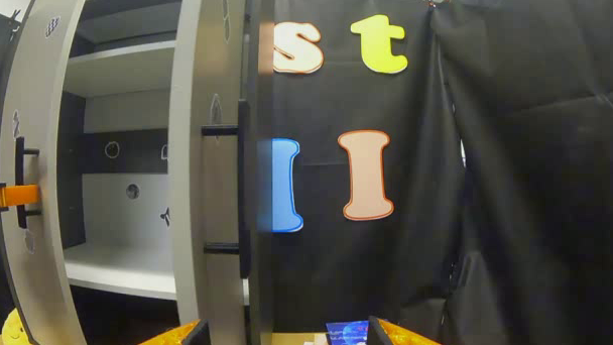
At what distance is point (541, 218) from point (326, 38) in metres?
0.926

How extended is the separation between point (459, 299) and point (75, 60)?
3.995ft

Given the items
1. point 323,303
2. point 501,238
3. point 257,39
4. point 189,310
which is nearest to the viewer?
point 189,310

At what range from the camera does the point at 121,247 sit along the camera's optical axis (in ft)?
2.283

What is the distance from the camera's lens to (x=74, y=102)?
65.2 cm

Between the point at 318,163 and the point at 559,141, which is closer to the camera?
the point at 559,141

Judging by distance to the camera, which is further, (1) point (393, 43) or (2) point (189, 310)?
(1) point (393, 43)

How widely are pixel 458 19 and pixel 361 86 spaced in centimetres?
44.1

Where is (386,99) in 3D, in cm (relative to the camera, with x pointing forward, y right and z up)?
(104.4, 27.0, 28.0)

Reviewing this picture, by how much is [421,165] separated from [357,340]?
64.5 centimetres

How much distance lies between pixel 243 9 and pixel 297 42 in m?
0.659

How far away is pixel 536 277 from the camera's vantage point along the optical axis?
0.620m

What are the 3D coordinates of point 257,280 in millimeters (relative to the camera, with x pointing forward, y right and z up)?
(457, -72, -184)

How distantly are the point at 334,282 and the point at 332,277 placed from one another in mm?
22

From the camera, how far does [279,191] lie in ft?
3.153

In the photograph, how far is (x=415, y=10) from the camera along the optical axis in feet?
3.534

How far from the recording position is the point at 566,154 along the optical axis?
0.523 meters

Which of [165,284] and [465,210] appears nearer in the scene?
[165,284]

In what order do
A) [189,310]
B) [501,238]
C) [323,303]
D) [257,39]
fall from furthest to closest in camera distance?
[323,303], [501,238], [257,39], [189,310]

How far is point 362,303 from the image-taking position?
100.1 centimetres

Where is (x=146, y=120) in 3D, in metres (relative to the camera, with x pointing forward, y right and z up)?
(0.717, -0.389, 0.149)

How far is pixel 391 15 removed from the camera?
3.525 feet

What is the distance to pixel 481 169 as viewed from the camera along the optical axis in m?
0.844
